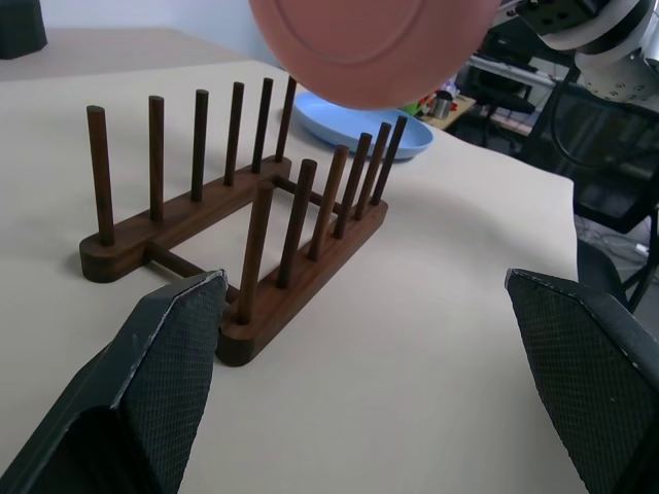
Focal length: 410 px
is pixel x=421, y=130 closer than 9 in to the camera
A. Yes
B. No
B. No
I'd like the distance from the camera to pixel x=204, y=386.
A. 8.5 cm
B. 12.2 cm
A. 8.5 cm
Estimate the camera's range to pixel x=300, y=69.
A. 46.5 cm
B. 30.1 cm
B. 30.1 cm
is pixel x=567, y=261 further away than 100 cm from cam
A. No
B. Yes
A. No
